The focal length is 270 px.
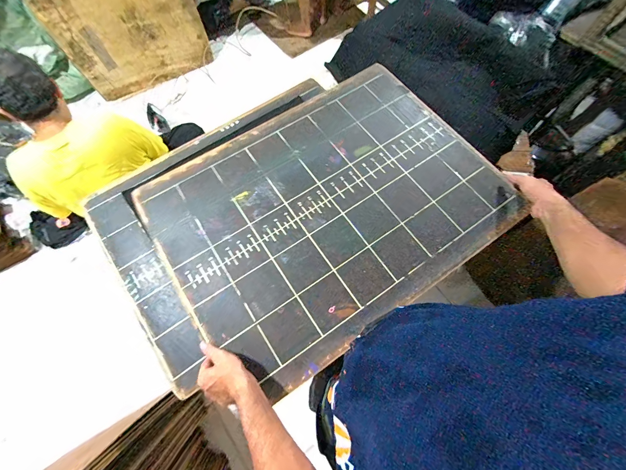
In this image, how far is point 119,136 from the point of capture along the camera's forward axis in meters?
1.08

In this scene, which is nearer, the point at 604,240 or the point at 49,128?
the point at 604,240

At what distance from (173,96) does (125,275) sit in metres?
1.56

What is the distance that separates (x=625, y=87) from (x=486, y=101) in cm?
51.0

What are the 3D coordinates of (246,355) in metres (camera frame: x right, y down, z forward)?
(-0.133, 0.242, 0.549)

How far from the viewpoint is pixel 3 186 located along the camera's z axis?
1.38 m

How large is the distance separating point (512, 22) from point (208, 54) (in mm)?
1793

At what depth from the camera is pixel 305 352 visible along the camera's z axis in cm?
55.6

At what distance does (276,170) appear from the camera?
27.59 inches

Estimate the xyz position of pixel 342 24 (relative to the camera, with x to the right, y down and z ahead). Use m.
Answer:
(0.242, -1.737, 2.266)

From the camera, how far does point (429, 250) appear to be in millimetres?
628

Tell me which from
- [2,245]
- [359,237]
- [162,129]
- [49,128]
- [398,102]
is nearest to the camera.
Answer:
[359,237]

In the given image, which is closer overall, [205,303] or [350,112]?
[205,303]

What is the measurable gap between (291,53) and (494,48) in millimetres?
1431

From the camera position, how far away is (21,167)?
1.02m

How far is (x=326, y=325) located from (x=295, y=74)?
2168 mm

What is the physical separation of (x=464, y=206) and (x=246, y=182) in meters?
0.53

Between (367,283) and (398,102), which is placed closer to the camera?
(367,283)

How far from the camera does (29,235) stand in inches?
57.32

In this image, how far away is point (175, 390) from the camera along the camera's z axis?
59.4 centimetres

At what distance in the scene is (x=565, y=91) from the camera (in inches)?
48.43

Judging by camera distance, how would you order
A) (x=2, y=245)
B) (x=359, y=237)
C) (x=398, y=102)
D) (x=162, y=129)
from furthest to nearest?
(x=162, y=129)
(x=2, y=245)
(x=398, y=102)
(x=359, y=237)

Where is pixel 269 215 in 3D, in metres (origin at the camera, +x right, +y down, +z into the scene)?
(-0.103, -0.046, 0.656)
